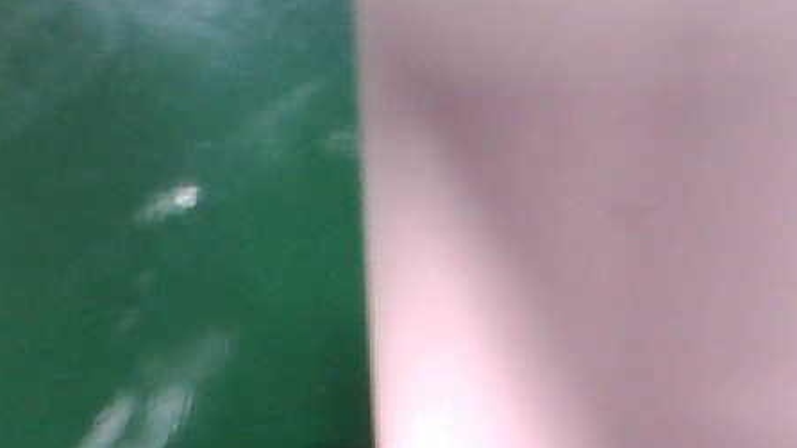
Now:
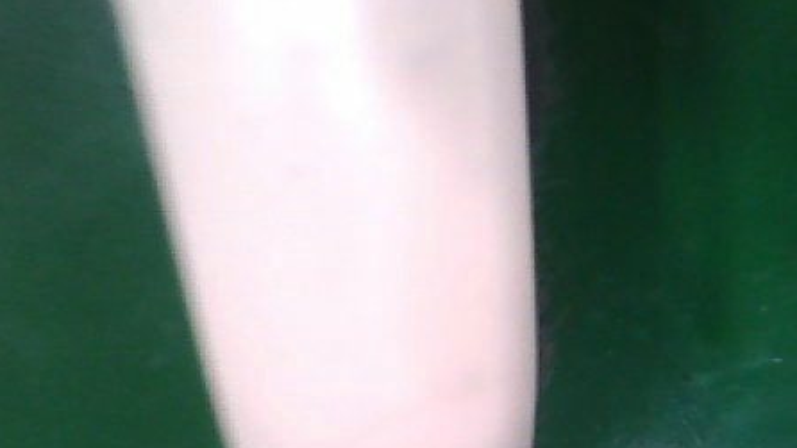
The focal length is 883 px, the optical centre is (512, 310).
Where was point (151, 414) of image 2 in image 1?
[101, 392]
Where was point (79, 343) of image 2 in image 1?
out of view
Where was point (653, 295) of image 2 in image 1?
hidden
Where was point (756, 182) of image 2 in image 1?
out of view
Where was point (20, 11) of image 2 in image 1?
out of view
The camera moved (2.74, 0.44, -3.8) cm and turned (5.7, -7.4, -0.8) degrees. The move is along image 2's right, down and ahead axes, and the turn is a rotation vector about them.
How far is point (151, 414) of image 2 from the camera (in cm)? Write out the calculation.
In image 1: (101, 392)
Lens distortion: small
Without the rotation = (101, 392) rotated by (-5.7, 7.4, 0.8) degrees = (227, 471)
Shift in x = 227 − 151 = 76 px
Pixels from centre = 227 − 512 = -285 px
Depth = (focal length × move right − pixels from centre × move ahead) ÷ shift = (883 × 2.74 − (-285) × (-3.8)) ÷ 76 = (2419.42 − 1083) ÷ 76 = 1336.42 ÷ 76 = 17.6 cm
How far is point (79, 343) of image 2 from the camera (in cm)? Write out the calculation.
In image 1: out of view, so can't triangulate
Depth ≈ 17.1 cm
